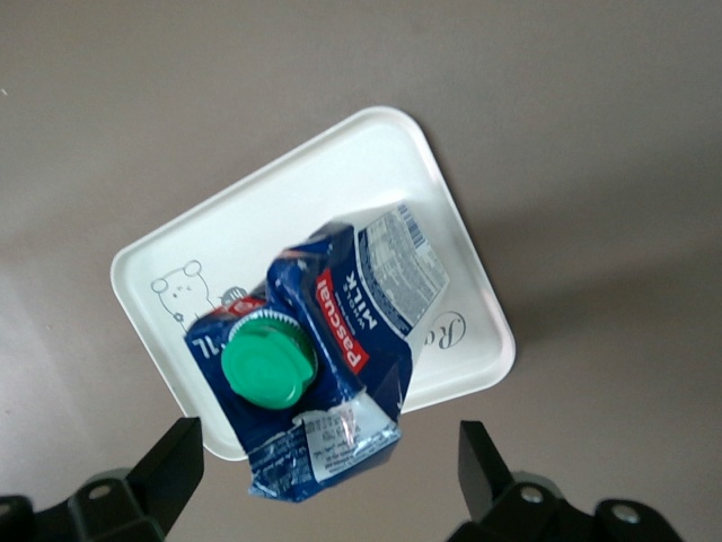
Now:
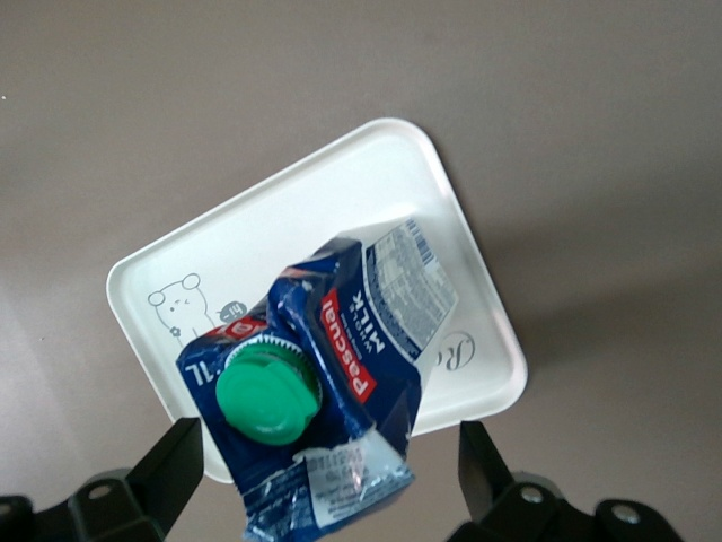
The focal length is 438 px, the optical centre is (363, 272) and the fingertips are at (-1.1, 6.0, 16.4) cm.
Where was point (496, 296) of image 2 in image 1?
[485, 277]
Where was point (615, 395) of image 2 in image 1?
[600, 369]
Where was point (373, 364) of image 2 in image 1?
[366, 339]
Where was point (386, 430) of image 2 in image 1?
[378, 397]
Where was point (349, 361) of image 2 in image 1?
[343, 336]
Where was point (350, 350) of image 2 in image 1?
[344, 326]
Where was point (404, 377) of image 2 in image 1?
[395, 351]
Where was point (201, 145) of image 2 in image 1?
[199, 135]
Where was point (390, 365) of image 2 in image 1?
[382, 340]
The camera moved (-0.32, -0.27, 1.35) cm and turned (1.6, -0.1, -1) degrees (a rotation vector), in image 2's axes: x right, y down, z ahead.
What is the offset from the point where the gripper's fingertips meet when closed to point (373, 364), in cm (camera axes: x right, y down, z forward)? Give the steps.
Match in image 1: (366, 339)
Lens distortion: small
Corrected for the turn = (366, 339) rotated by (-1.6, 0.1, 1) degrees = (365, 352)
Disparity in y = 352 − 364 = -12 px
Pixels from centre = 352 − 272 = 80 px
Depth = (focal length × move down − pixels from centre × move ahead) / disparity = (438 × (-0.27) − 80 × 1.35) / (-12) = (-118.26 − 108) / (-12) = -226.26 / (-12) = 18.9 cm
Right of the camera = (x − centre x) × depth / focal length = (373 − 363) × 18.9 / 438 = 0.4 cm
Down from the camera = (y − centre y) × depth / focal length = (364 − 272) × 18.9 / 438 = 4.0 cm
From the fingertips = (right, down, depth) − fingertips = (0.4, 4.0, 18.9) − (-1.1, 6.0, 16.4) = (1.5, -2.0, 2.5) cm
Between the fingers? no
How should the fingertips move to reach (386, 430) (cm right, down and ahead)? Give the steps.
Match in image 1: (378, 397)
Lens distortion: small
Corrected for the turn = (378, 397) rotated by (-1.6, 0.1, 1) degrees = (377, 411)
Disparity in y = 411 − 430 = -19 px
Pixels from centre = 411 − 272 = 139 px
Depth = (focal length × move down − pixels from centre × move ahead) / disparity = (438 × (-0.27) − 139 × 1.35) / (-19) = (-118.26 − 187.65) / (-19) = -305.91 / (-19) = 16.1 cm
Right of the camera = (x − centre x) × depth / focal length = (386 − 363) × 16.1 / 438 = 0.8 cm
Down from the camera = (y − centre y) × depth / focal length = (430 − 272) × 16.1 / 438 = 5.8 cm
From the fingertips = (right, down, depth) − fingertips = (0.8, 5.8, 16.1) − (-1.1, 6.0, 16.4) = (1.9, -0.2, -0.3) cm
Between the fingers? yes
